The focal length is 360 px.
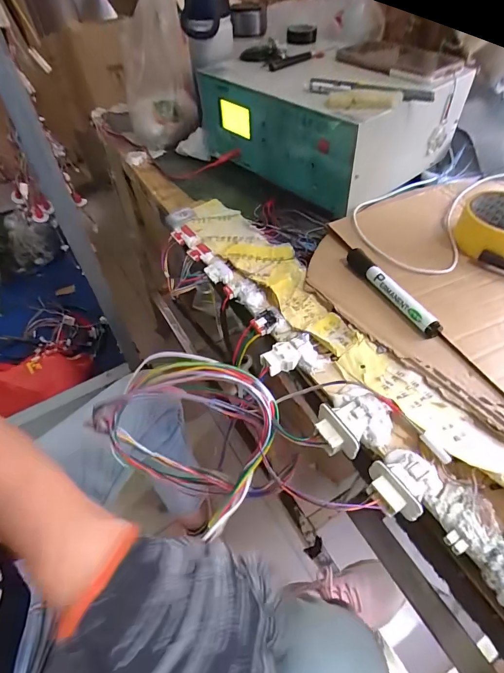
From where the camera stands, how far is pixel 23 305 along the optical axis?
138.2 cm

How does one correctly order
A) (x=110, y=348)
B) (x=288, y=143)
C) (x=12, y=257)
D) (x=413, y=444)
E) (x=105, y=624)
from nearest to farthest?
(x=105, y=624), (x=413, y=444), (x=288, y=143), (x=110, y=348), (x=12, y=257)

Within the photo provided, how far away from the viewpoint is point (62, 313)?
1.308m

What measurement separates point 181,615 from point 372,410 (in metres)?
0.183

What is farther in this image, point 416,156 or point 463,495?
point 416,156

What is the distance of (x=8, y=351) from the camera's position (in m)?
1.208

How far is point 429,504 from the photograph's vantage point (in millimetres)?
255

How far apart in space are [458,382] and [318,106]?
37.6 cm

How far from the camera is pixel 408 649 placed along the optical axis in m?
0.767

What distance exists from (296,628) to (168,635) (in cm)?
19.5

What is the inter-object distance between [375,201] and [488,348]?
0.870 feet

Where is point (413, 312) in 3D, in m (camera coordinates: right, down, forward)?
(0.155, -0.023, 0.348)

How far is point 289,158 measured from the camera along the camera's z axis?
511 mm

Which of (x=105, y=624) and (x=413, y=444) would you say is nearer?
(x=105, y=624)

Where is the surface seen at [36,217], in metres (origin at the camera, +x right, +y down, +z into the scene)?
(-0.534, -0.294, 0.897)

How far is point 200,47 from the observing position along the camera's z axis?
58.1 centimetres

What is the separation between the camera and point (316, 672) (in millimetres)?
302

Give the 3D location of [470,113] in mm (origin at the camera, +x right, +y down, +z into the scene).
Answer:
(352, -359, 583)

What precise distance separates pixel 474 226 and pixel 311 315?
208 mm

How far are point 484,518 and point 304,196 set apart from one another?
17.04 inches

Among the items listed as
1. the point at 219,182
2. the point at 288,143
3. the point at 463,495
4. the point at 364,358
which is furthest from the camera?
the point at 219,182

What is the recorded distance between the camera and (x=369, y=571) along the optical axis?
634 millimetres

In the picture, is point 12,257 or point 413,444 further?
point 12,257
